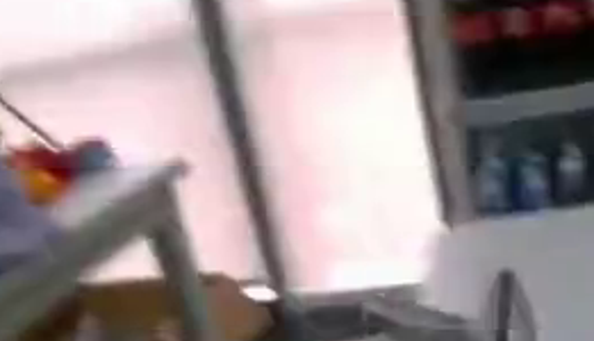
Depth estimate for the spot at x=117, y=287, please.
2.34 m
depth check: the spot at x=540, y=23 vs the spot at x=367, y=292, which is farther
The spot at x=367, y=292
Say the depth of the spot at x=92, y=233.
0.86 m
